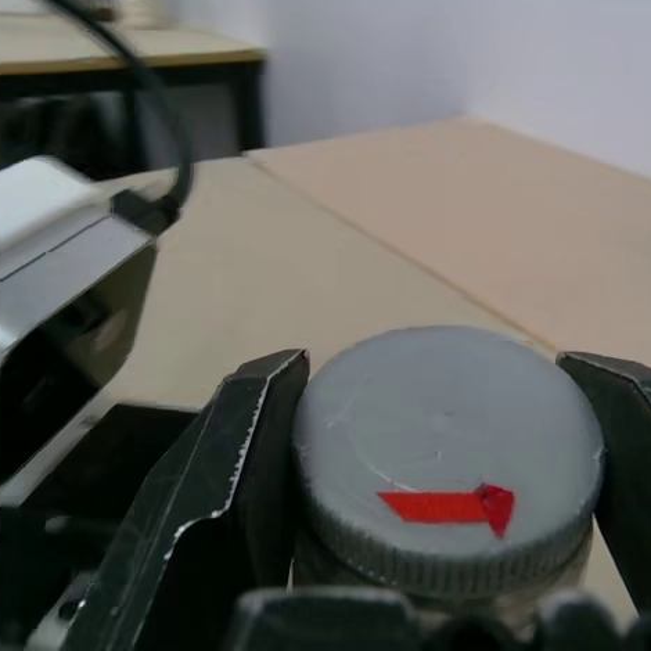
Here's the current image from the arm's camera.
Tell me the width of the round grey lid in the real world.
A: 2.3 cm B: 4.3 cm
B
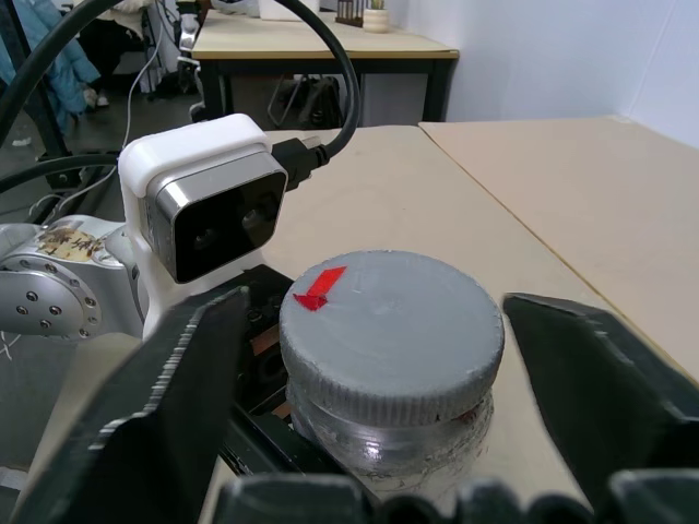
Tell me the width of the lid in the real world.
A: 4.6 cm B: 44.4 cm C: 20.8 cm D: 9.7 cm
A
